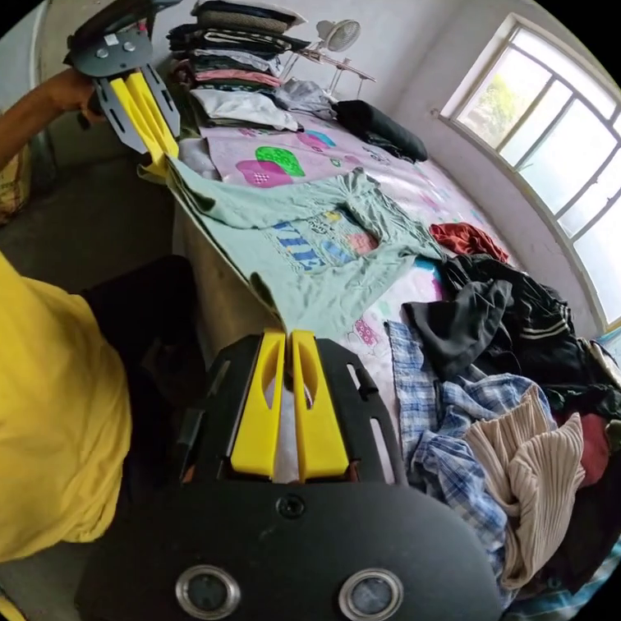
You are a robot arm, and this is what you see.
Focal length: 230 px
If I'm looking through this camera, how far away is the surface at (105, 356) in centimetres?
Close to 39.4 cm.
what is distance of the surface at (483, 355) to the camera
(Unit: centimetres)
Its depth is about 66.8 cm.
How far is the surface at (439, 144) from me, looking through this camera in centimetres?
That's 256.5 cm.
How far away from the viewer does the surface at (460, 397) sit in centimetres?
The camera is 51.6 cm from the surface at (460, 397).
Is the camera more than 21 cm away from the surface at (131, 496)? Answer yes or no.
yes
Need the farther of the surface at (412, 154) and the surface at (89, 282) from the camera.
The more distant is the surface at (412, 154).
